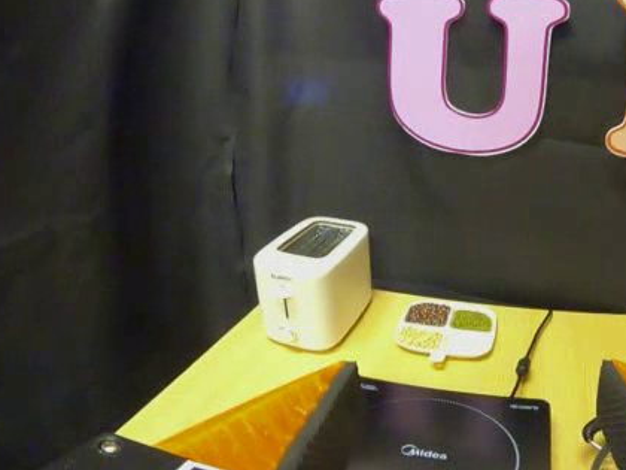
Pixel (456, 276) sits 793 mm from the camera.
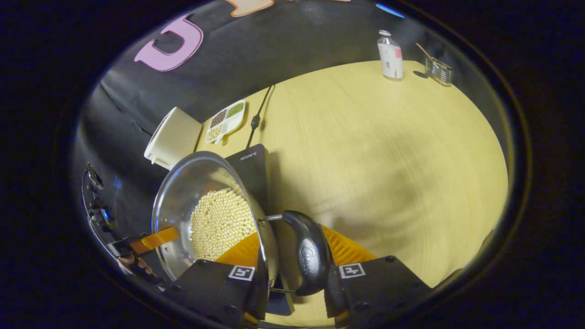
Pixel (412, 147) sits 143 mm from the camera.
